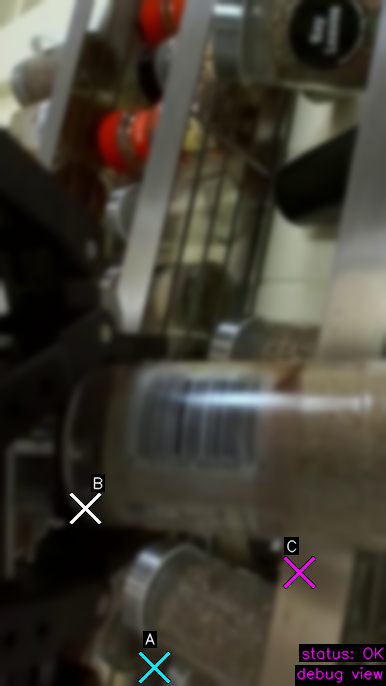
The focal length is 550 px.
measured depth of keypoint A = 32 centimeters
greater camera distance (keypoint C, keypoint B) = keypoint C
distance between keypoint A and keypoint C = 18 centimeters
